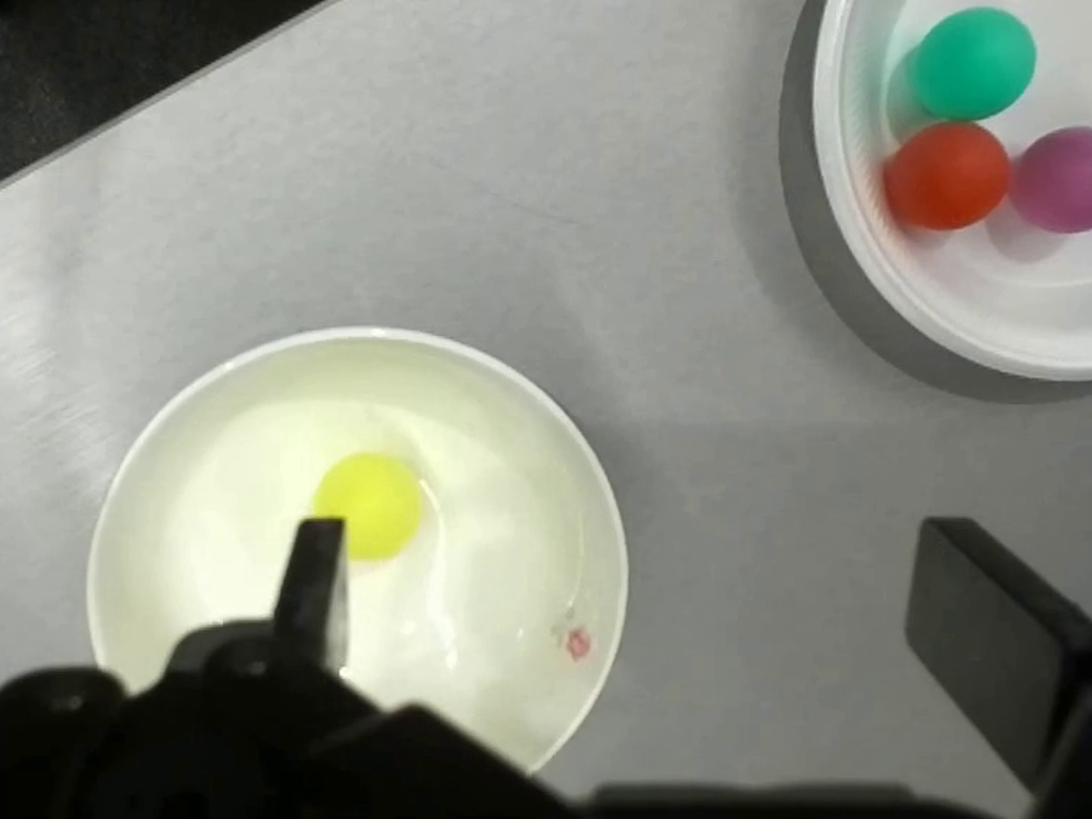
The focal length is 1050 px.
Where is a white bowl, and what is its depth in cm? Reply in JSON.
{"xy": [483, 613], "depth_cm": 40.1}
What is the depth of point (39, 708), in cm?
10.5
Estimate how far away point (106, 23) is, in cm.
108.4
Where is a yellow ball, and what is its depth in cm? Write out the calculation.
Location: (369, 492)
Endpoints: (339, 463), (405, 544)
Apparent size = √((405 - 339)² + (544 - 463)²) = 104 px
Actual size ≈ 3.9 cm
Distance from the camera = focal length · actual size / apparent size = 1050 · 3.9 / 104 = 39.4 cm
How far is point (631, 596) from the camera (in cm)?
43.6
